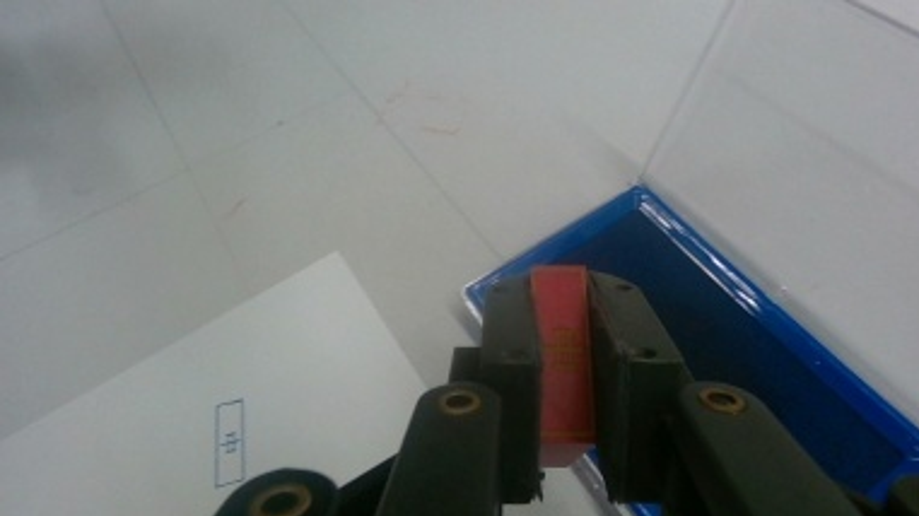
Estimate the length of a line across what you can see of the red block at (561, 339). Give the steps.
Physical span ≈ 4.0 cm
Edge pixels: (558, 265), (568, 463)
Apparent span = √((568 - 558)² + (463 - 265)²) = 198 px
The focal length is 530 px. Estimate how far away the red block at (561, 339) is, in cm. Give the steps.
Depth = focal length × physical span / apparent span = 530 × 4.0 / 198 = 10.7 cm
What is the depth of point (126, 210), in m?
0.24
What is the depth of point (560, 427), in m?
0.09
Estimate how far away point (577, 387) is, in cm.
9.2
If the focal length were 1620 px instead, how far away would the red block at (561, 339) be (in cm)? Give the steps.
Depth = focal length × physical span / apparent span = 1620 × 4.0 / 198 = 32.7 cm
